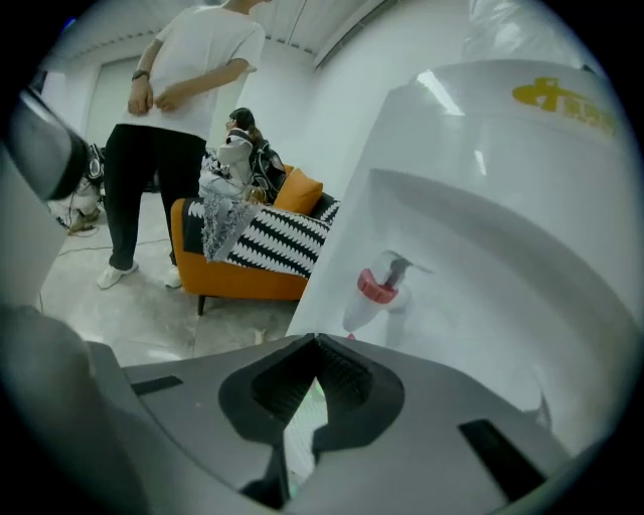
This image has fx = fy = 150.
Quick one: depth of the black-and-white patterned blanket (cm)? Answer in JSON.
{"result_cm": 52.0}
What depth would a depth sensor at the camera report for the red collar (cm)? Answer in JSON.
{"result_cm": 7.9}
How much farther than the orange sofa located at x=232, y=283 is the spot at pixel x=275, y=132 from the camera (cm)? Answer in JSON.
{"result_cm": 132.0}
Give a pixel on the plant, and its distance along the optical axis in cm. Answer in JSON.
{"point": null, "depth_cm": null}
